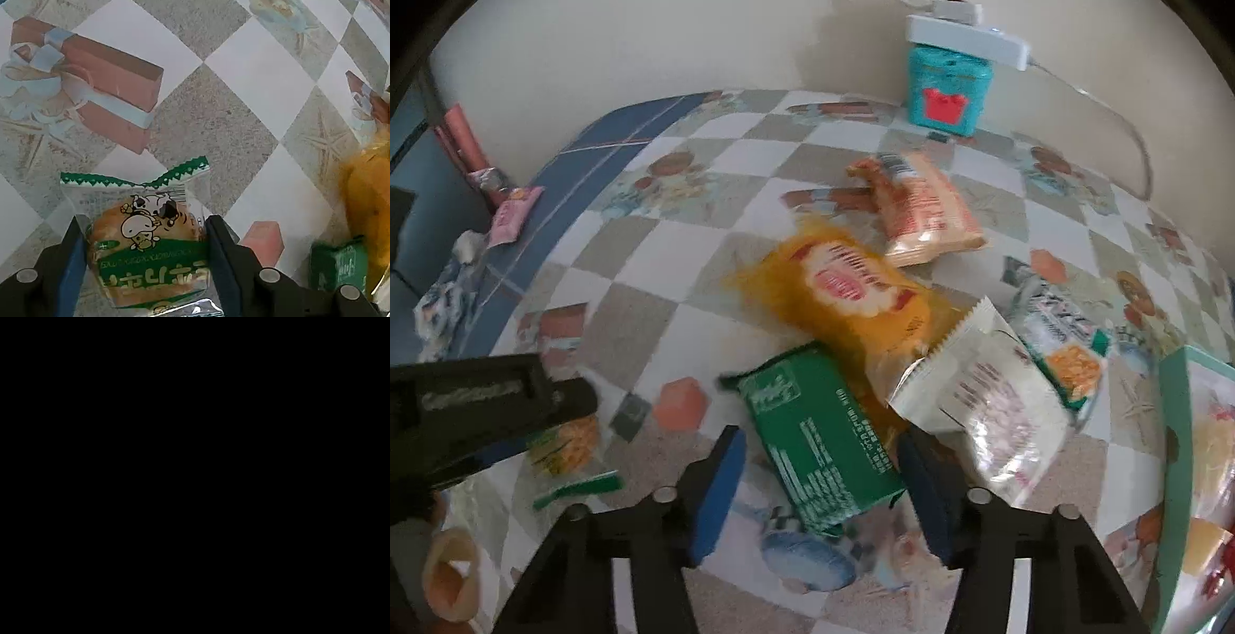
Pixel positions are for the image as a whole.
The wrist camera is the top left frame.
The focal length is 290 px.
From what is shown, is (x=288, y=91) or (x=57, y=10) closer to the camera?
(x=57, y=10)

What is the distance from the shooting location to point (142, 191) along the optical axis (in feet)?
0.35

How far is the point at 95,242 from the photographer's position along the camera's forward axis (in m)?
0.10

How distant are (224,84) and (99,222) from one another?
4.10 inches

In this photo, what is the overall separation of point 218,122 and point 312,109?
0.07 metres

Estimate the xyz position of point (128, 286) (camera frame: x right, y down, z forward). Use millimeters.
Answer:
(-24, 49, 98)

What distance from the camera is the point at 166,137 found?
0.14m

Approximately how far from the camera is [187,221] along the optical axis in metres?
0.11

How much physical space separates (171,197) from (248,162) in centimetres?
6.4

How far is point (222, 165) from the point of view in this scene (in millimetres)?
152

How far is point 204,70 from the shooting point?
0.16 metres

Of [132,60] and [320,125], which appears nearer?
[132,60]

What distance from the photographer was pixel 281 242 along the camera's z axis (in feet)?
0.52

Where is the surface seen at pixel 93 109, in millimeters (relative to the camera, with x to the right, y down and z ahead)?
(-50, -25, 132)

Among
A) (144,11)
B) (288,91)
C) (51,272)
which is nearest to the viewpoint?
(51,272)

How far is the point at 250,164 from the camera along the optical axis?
0.16 m

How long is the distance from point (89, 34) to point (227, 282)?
0.450ft
